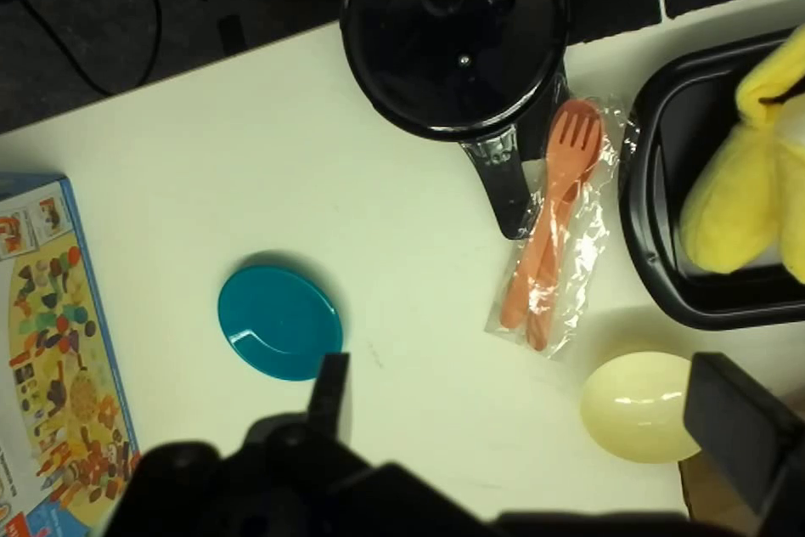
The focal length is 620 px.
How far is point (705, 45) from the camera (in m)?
0.33
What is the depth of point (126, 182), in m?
0.46
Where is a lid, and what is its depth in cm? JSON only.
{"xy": [455, 48], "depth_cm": 34.1}
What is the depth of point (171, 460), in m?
0.11
